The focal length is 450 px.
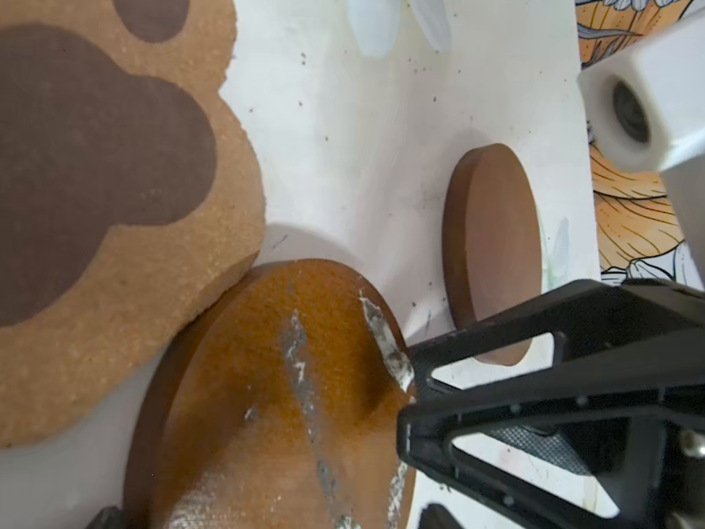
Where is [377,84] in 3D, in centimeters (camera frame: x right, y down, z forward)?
(0.8, -6.6, 18.3)

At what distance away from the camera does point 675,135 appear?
12.7 cm

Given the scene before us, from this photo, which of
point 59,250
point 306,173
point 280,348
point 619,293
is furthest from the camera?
point 619,293

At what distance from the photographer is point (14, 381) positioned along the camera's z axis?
0.07m

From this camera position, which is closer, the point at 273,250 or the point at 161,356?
the point at 161,356

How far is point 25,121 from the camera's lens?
0.07 meters

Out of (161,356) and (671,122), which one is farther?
(671,122)

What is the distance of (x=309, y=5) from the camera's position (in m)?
0.15

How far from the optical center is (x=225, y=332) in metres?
0.10

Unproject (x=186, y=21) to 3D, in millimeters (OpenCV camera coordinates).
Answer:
(-40, -55, 105)

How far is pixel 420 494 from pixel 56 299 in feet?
0.54

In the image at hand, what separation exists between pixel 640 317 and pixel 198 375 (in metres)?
0.14

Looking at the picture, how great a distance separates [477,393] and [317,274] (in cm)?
5.4

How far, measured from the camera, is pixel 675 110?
126mm

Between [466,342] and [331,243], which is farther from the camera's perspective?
[466,342]

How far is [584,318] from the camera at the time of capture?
175mm

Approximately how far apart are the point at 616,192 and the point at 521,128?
0.917 ft

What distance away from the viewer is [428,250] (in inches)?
8.25

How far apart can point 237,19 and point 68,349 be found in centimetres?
9.6

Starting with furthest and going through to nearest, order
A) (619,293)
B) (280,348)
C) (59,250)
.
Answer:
1. (619,293)
2. (280,348)
3. (59,250)

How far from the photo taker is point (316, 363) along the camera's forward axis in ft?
0.42

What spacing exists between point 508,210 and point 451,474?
0.16 metres

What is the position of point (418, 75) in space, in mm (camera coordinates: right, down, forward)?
(27, -78, 210)
